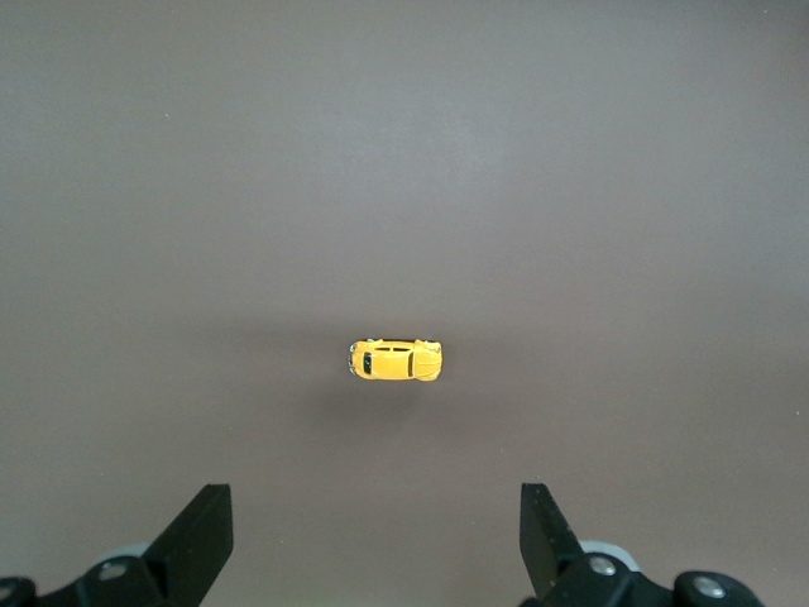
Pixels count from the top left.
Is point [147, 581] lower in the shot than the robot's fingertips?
Yes.
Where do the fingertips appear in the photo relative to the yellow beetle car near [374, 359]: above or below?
Below.
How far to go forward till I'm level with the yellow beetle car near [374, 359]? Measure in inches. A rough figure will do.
16 in.
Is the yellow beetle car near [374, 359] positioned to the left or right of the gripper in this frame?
Left.
